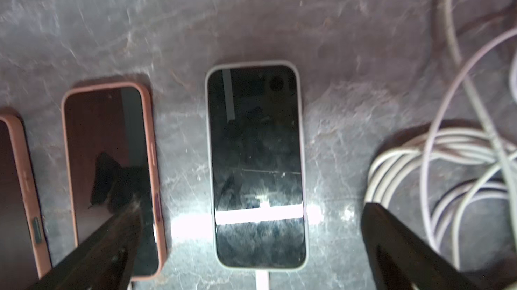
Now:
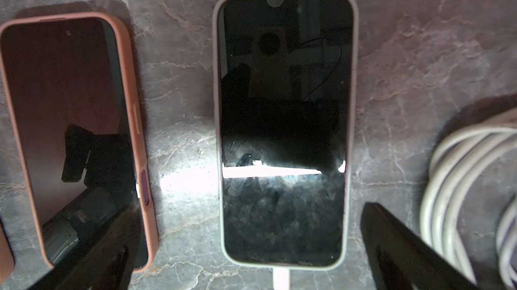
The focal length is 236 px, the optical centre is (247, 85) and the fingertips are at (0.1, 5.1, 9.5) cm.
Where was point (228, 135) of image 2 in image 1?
[217, 163]
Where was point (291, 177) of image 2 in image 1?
[263, 194]
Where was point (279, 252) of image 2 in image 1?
[259, 257]
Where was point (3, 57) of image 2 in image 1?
[65, 114]
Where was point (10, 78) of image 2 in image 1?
[68, 129]
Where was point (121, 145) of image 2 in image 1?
[140, 174]
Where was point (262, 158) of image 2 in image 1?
[241, 179]
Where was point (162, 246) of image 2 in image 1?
[169, 258]
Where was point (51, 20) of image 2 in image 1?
[100, 89]
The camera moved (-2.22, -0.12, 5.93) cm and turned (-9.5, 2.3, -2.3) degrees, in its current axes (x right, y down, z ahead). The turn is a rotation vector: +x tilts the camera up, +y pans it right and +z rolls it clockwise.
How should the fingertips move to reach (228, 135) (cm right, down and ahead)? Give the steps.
Match in image 1: (217, 163)
Lens distortion: small
Without the rotation = (217, 163) rotated by (9.5, -2.3, 2.3) degrees = (206, 120)
Parallax in x = 206 − 228 = -22 px
Pixels from centre = 206 − 247 = -41 px
Depth = (focal length × move right − pixels from centre × move ahead) ÷ parallax = (236 × (-2.22) − (-41) × 5.93) ÷ (-22) = (-523.92 − (-243.13)) ÷ (-22) = -280.79 ÷ (-22) = 12.8 cm
Right of the camera ≈ -1.0 cm
Down from the camera ≈ 2.5 cm
Offset = (right, down, depth) − fingertips = (-1.0, 2.5, 12.8) − (0.1, 5.1, 9.5) = (-1.1, -2.6, 3.3) cm
Is that point where the fingertips would close? no
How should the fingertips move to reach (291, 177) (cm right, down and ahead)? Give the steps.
Match in image 1: (263, 194)
Lens distortion: small
Without the rotation = (263, 194) rotated by (9.5, -2.3, 2.3) degrees = (249, 150)
Parallax in x = 249 − 291 = -42 px
Pixels from centre = 249 − 247 = 2 px
Depth = (focal length × move right − pixels from centre × move ahead) ÷ parallax = (236 × (-2.22) − 2 × 5.93) ÷ (-42) = (-523.92 − 11.86) ÷ (-42) = -535.78 ÷ (-42) = 12.8 cm
Right of the camera ≈ 2.4 cm
Down from the camera ≈ 4.7 cm
Offset = (right, down, depth) − fingertips = (2.4, 4.7, 12.8) − (0.1, 5.1, 9.5) = (2.3, -0.4, 3.3) cm
Is that point where the fingertips would close? no
